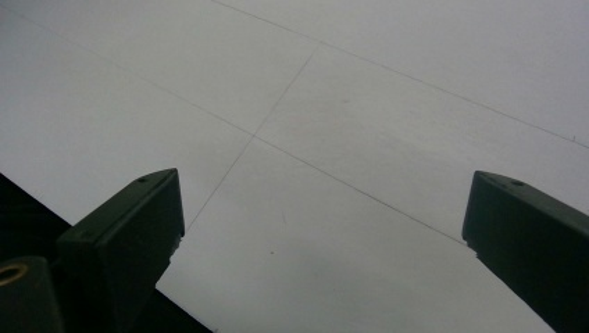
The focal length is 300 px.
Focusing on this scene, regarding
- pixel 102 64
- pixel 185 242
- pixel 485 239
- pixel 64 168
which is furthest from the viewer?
pixel 102 64

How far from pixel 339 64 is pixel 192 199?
0.140 meters

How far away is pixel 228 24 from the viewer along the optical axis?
9.66 inches

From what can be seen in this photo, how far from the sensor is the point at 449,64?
0.703 ft

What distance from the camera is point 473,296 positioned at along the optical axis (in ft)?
0.521

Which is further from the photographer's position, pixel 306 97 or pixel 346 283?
pixel 306 97

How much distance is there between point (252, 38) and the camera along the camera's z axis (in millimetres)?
238

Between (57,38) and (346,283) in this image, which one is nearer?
(346,283)

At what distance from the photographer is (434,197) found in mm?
180

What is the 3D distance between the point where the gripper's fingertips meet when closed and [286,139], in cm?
9.4

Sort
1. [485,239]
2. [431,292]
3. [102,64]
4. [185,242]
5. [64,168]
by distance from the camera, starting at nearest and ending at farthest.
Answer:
[485,239] → [431,292] → [185,242] → [64,168] → [102,64]

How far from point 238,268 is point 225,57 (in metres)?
0.156

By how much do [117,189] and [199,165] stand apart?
56mm

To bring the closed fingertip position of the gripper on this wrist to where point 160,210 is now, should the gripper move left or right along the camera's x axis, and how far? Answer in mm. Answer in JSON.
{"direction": "left", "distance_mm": 45}

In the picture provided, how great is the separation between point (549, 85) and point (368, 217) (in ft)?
0.509

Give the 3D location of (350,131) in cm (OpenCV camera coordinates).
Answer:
(3.8, -2.3, 20.1)

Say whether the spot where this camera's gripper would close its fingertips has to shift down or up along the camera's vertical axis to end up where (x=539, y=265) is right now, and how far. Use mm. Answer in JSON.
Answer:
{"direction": "down", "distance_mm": 16}

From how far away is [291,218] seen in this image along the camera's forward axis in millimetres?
182

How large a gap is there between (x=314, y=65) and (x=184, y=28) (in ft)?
0.380

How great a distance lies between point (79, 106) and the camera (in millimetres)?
225

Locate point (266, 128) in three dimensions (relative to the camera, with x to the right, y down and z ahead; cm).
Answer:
(-1.9, -2.6, 20.6)

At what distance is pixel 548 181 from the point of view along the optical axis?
0.178 metres

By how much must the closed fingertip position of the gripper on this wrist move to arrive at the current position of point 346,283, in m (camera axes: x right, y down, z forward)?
(0.020, 0.059, 0.054)

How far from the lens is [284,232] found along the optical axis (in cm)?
17.9

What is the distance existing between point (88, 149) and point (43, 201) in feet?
0.142

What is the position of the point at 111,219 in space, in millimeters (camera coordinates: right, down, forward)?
(-40, 12, 66)

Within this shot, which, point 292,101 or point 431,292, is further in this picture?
point 292,101
